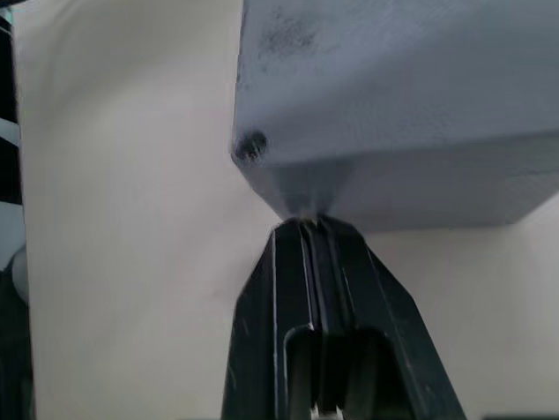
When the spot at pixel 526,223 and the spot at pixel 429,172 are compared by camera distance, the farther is the spot at pixel 526,223.
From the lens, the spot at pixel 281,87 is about 2.9 inches away.
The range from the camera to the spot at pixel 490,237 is 3.7 inches.
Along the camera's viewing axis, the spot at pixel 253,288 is 2.7 inches out.
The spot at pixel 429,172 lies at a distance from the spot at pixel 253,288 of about 1.7 inches.
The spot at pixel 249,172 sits 2.9 inches from the camera.
